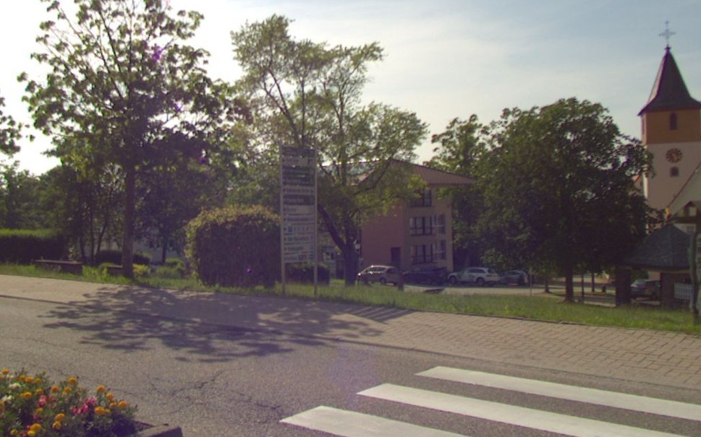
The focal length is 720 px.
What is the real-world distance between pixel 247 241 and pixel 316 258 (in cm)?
399

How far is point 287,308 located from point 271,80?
3474 centimetres

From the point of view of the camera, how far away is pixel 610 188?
39421 mm

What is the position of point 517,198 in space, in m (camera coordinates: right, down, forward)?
(8.53, -1.01, 40.04)

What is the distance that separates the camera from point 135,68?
1509 centimetres

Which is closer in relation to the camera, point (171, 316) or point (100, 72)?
point (171, 316)

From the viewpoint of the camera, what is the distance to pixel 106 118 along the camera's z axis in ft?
49.7

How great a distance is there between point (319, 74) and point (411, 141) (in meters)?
6.76

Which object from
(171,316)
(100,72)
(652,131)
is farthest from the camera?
(652,131)

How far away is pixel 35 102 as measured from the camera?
15006 millimetres

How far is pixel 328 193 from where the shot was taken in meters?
43.5

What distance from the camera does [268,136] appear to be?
150 ft

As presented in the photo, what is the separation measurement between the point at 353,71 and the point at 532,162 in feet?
46.4

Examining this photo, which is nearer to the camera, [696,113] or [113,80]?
[113,80]

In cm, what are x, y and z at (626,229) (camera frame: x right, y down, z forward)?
(1328, 50, 3851)

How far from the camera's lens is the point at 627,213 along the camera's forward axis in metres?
39.6

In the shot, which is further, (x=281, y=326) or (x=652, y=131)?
(x=652, y=131)

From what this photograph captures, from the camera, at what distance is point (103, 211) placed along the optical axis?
3916 cm

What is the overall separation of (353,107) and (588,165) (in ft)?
48.2

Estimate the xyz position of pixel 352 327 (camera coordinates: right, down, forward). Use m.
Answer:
(0.00, 1.43, 9.94)

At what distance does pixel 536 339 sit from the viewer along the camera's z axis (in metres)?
8.97

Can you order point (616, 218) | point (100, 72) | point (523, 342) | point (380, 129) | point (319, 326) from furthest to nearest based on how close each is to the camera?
point (380, 129), point (616, 218), point (100, 72), point (319, 326), point (523, 342)

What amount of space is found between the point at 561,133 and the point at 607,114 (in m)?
3.77
